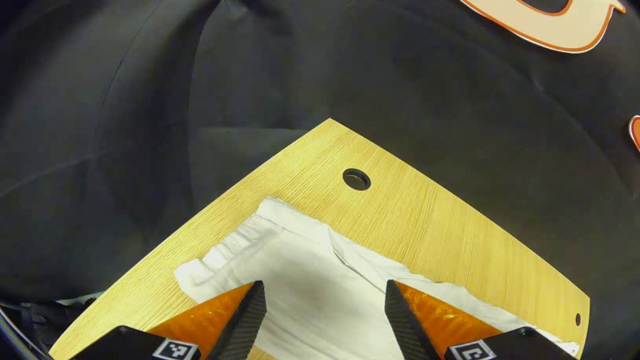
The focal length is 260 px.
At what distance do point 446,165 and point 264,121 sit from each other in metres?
0.414

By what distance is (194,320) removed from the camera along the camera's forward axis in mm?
89

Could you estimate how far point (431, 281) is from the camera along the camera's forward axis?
0.338 m

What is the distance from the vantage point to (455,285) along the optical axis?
338mm

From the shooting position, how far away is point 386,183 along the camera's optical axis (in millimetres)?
485

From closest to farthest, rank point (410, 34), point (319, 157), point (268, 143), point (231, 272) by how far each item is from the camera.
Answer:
point (231, 272) → point (410, 34) → point (319, 157) → point (268, 143)

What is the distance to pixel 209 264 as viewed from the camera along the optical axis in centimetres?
26.8

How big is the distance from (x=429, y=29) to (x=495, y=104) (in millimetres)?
177

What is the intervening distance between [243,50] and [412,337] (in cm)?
52.1

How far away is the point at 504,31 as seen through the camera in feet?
0.774

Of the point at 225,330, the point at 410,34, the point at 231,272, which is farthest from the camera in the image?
the point at 410,34

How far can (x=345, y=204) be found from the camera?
0.416 meters

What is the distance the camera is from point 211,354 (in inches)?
2.57

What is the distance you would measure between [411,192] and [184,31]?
0.555 meters

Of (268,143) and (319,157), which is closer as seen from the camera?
(319,157)

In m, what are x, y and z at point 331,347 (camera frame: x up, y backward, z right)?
(-0.223, -0.235, 0.013)

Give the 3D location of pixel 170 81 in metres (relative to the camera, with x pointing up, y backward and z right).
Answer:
(0.208, -0.369, -0.275)

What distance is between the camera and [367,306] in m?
0.287

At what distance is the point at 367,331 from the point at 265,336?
0.127 metres

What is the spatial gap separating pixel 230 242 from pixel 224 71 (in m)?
0.369

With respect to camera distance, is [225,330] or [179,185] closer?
[225,330]

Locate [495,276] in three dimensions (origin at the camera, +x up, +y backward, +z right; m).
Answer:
(-0.216, -0.379, 0.352)

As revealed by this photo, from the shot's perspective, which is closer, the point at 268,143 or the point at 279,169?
the point at 279,169
